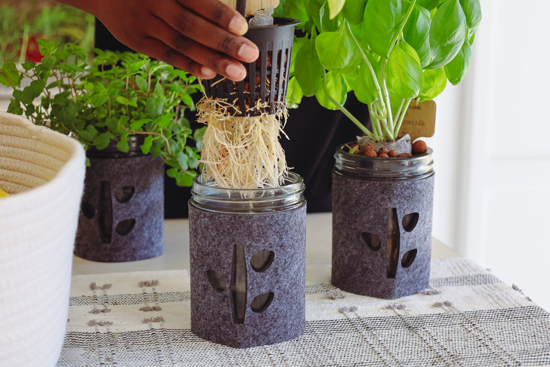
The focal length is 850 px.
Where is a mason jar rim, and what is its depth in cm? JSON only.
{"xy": [247, 196], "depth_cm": 70.7}
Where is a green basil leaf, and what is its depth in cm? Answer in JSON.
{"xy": [419, 33], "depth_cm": 73.4}
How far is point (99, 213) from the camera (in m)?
0.899
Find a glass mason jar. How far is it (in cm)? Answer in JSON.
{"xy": [247, 263], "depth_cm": 70.9}
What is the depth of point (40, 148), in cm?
68.9
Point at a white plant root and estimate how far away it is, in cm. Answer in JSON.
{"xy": [241, 147], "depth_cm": 71.4}
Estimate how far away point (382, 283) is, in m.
0.815
